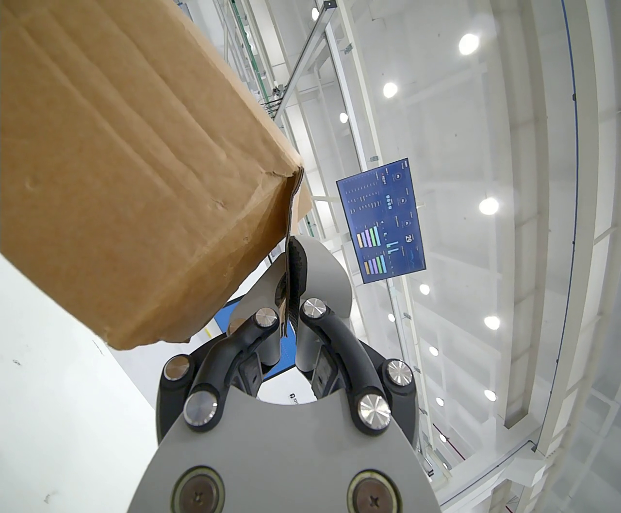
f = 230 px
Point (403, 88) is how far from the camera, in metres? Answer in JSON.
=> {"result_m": 3.250}
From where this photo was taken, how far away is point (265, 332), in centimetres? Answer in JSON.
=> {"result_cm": 8.0}
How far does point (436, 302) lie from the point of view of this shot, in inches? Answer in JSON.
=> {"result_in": 175.0}
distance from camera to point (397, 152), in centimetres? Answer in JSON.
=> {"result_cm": 378.8}
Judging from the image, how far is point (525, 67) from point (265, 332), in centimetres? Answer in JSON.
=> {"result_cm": 368.2}
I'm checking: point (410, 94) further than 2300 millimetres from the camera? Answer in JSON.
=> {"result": true}
